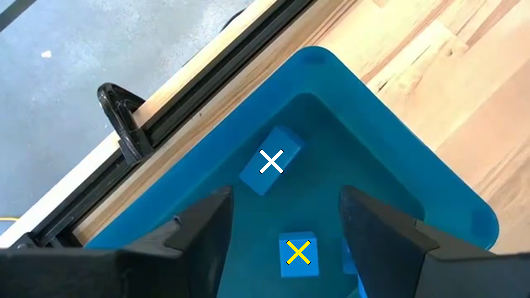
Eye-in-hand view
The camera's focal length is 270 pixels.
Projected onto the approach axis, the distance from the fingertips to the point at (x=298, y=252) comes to 7.8 cm.
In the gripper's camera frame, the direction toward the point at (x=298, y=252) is down.
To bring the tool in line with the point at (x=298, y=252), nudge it right.
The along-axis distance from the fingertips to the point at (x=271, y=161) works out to 12.7 cm.
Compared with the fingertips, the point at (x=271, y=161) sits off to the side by 0.7 cm to the left.
